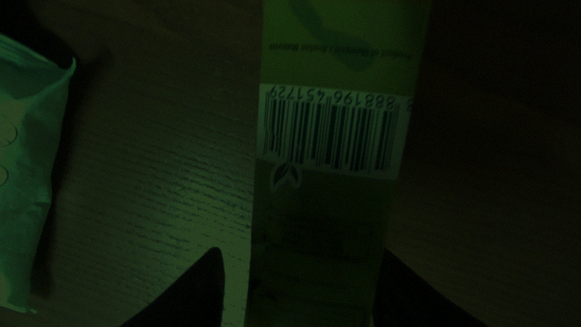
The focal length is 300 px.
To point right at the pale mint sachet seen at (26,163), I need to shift four inches left and one inch up.
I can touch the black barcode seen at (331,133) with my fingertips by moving zero inches right, two inches up and zero inches back.
